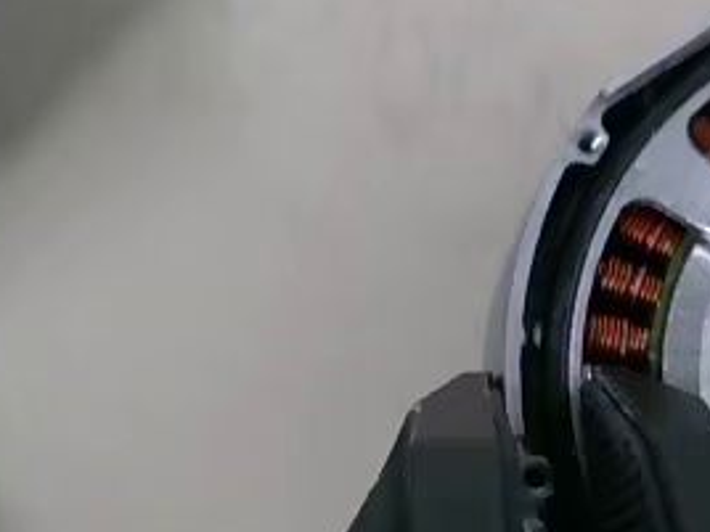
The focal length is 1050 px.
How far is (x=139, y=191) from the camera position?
6.24 inches

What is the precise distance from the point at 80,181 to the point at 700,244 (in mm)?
96

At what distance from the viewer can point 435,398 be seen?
0.297ft

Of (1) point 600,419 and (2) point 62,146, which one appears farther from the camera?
(2) point 62,146

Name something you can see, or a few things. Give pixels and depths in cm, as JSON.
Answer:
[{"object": "motor housing", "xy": [645, 271], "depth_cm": 10.7}]

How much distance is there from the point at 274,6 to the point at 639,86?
71 mm

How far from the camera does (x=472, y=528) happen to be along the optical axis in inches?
2.78

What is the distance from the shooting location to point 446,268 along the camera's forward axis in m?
0.146

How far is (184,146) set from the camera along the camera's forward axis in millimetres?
159

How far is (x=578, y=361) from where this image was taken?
0.105 meters

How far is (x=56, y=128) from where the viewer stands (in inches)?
6.44

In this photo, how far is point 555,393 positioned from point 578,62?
0.063 metres

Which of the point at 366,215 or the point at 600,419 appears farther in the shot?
the point at 366,215

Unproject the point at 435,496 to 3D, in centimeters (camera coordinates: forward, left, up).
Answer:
(7.3, -0.6, -1.6)

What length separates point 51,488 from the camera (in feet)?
0.496

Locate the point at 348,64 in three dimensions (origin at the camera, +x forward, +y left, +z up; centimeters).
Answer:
(15.7, 0.1, 3.0)

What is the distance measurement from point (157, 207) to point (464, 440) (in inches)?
3.50
